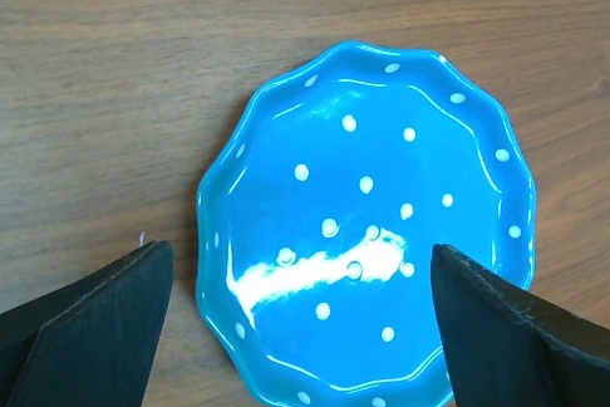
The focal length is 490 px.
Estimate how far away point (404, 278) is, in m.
0.267
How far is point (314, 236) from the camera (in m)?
0.246
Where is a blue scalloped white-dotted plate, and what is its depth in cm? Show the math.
Pixel: (365, 157)
Edge pixels: (252, 392), (467, 80)
Size in the image = sqrt((467 - 252)**2 + (392 - 80)**2) = 379 px
Physical size ~ 19.0 cm
Distance = focal length * physical size / size in the image = 490 * 19.0 / 379 = 24.6 cm
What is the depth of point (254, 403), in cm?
24.4
